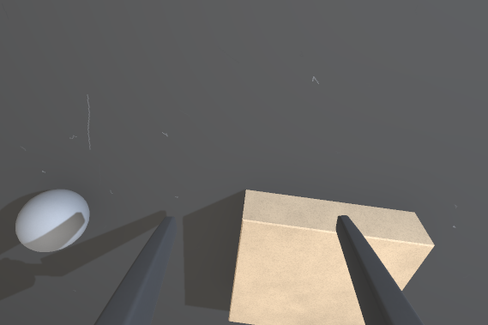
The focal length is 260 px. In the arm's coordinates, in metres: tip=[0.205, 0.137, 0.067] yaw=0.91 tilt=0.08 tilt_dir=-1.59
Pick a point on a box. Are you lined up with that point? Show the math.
Box: at (310, 261)
Where the gripper would land: (261, 143)
Error right in the picture ≈ 0.035 m
Error up in the picture ≈ -0.078 m
Picture right, in the arm's axes = (cos(yaw), sin(yaw)) = (cos(0.91), sin(0.91)) = (0.614, 0.790)
Picture up, in the arm's axes = (-sin(yaw), cos(yaw)) = (-0.790, 0.614)
Move = error right × picture right + error up × picture up = 0.035 × (0.614, 0.790) + (-0.078) × (-0.790, 0.614) = (0.083, -0.020) m
Goal = tip + move = (0.205, 0.137) + (0.083, -0.020) = (0.288, 0.117) m
Distance to move = √(0.083² + (-0.020)²) = 0.085 m
Lined up (within 0.02 m)? 0.085 ≥ 0.02, so no
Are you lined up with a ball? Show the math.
Ball: at (52, 220)
Where the gripper would land: (261, 143)
Error right in the picture ≈ -0.136 m
Error up in the picture ≈ -0.043 m
Picture right, in the arm's axes = (cos(yaw), sin(yaw)) = (cos(0.91), sin(0.91)) = (0.614, 0.790)
Picture up, in the arm's axes = (-sin(yaw), cos(yaw)) = (-0.790, 0.614)
Move = error right × picture right + error up × picture up = -0.136 × (0.614, 0.790) + (-0.043) × (-0.790, 0.614) = (-0.050, -0.134) m
Goal = tip + move = (0.205, 0.137) + (-0.050, -0.134) = (0.155, 0.003) m
Distance to move = √((-0.050)² + (-0.134)²) = 0.143 m
Lined up (within 0.02 m)? 0.143 ≥ 0.02, so no
